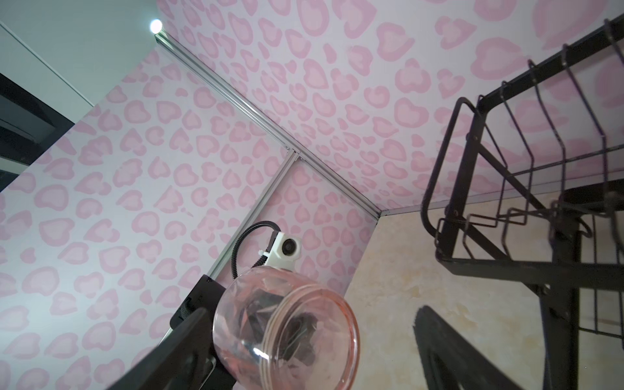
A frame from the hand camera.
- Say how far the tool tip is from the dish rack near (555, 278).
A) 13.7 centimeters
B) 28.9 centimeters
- A
